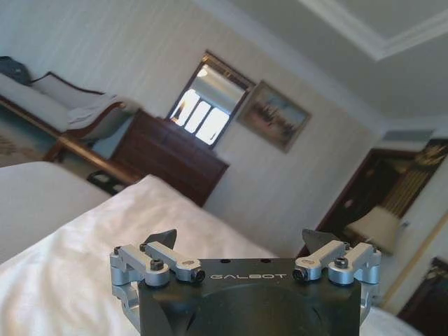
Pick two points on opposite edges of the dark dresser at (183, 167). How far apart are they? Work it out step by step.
Actual size ~ 113.8 cm
Edge pixels: (125, 133), (215, 186)
Size in the image = sqrt((215 - 125)**2 + (186 - 133)**2) = 104 px
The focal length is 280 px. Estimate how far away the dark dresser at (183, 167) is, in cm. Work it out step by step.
Distance = focal length * actual size / size in the image = 280 * 113.8 / 104 = 306.4 cm
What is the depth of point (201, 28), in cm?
333.8
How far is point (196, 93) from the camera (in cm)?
341.2
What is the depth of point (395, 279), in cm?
230.3
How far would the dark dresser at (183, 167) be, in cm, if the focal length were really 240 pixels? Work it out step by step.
Distance = focal length * actual size / size in the image = 240 * 113.8 / 104 = 262.6 cm
